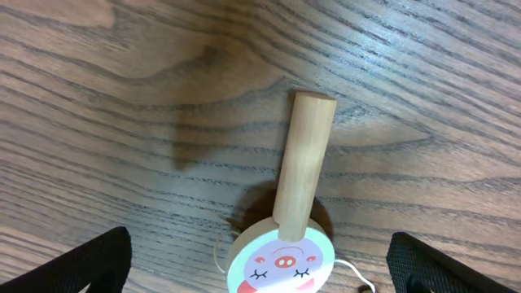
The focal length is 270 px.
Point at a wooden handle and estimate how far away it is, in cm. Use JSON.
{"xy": [313, 108], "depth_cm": 9.8}
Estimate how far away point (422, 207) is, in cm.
12.5
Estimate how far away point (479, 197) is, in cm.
12.1
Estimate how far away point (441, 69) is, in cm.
10.2
